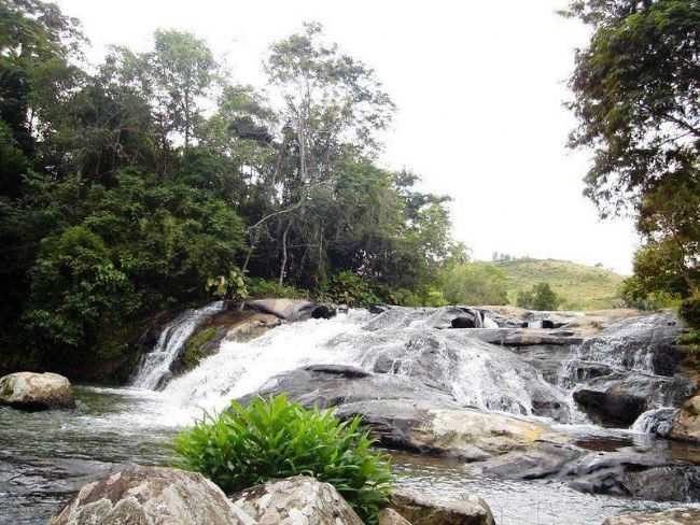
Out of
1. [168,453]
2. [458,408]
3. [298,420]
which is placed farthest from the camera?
[458,408]

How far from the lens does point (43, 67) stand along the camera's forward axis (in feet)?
76.9

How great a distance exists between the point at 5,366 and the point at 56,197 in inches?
263

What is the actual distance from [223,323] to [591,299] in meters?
43.6

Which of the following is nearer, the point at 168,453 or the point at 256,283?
the point at 168,453

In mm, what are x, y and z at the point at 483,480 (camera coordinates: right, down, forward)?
(1714, 2811, 6891)

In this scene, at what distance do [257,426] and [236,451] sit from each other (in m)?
0.23

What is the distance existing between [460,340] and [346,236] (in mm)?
14720

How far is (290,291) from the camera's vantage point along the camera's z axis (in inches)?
977

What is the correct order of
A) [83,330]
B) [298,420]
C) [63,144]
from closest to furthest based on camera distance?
[298,420] < [83,330] < [63,144]

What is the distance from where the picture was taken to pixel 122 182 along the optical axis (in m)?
21.7

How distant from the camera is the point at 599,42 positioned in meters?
11.7

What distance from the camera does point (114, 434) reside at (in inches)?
344

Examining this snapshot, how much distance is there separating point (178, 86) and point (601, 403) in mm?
21946

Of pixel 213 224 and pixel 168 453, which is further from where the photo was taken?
pixel 213 224

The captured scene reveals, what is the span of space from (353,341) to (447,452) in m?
7.13

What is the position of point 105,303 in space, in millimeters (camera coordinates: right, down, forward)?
(-8629, 1460, 18828)

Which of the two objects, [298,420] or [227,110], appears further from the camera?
[227,110]

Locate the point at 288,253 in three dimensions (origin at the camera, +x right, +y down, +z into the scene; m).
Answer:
(-3.20, -0.47, 27.62)

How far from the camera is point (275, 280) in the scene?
1045 inches

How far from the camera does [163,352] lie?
18359 mm

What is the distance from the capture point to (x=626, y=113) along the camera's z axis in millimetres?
10875

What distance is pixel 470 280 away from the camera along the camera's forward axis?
156 ft
